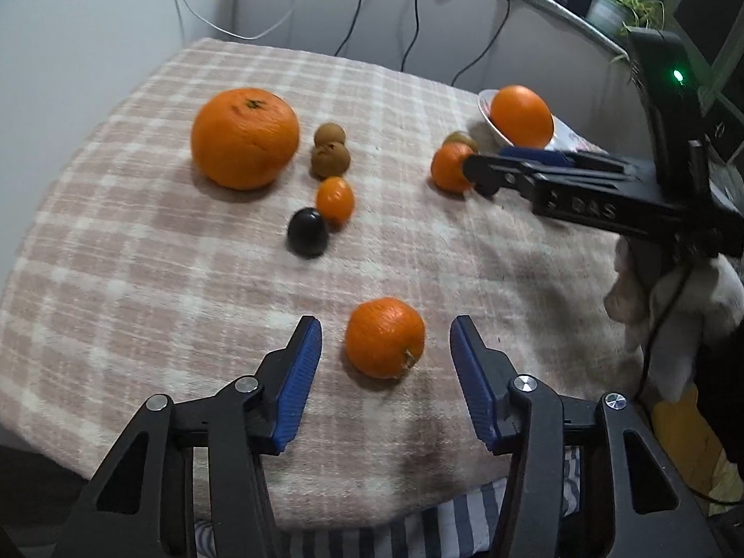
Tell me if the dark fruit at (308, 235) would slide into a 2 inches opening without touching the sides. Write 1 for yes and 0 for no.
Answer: 1
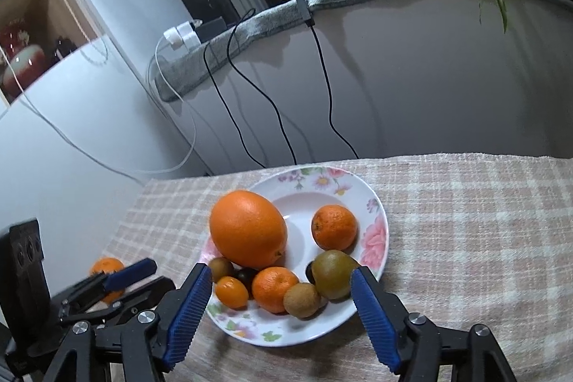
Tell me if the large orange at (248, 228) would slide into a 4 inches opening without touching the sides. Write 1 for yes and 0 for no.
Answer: 1
